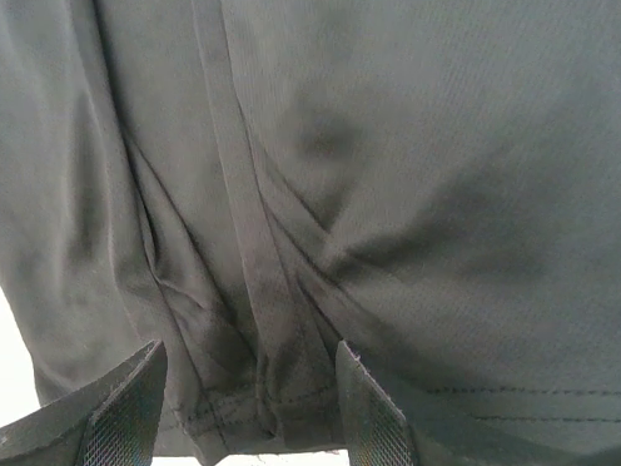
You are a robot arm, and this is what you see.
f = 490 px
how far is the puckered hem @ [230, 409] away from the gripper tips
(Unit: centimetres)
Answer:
3.7 centimetres
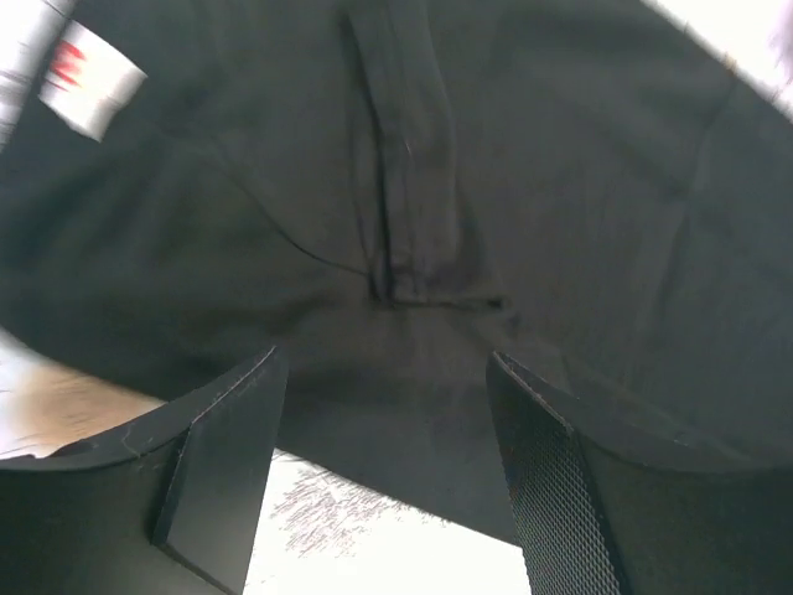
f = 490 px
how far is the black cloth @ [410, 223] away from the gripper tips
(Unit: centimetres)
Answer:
9.1 centimetres
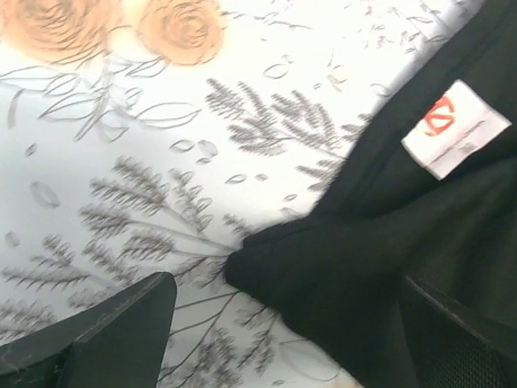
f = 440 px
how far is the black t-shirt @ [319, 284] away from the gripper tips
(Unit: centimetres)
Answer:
1.8 centimetres
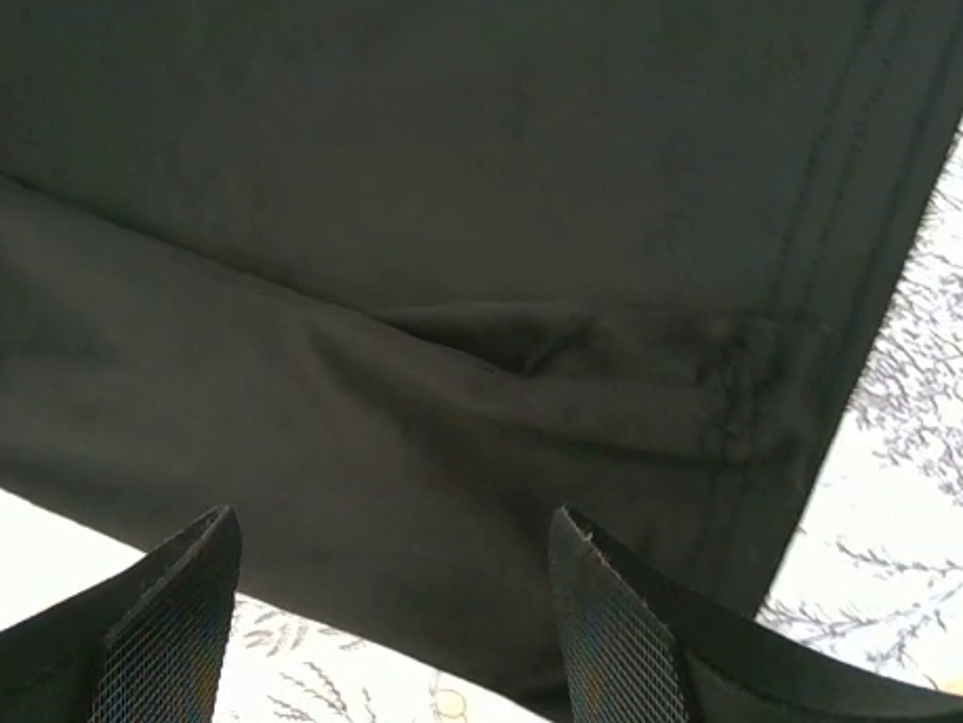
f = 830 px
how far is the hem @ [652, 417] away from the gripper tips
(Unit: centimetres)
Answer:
8.2 centimetres
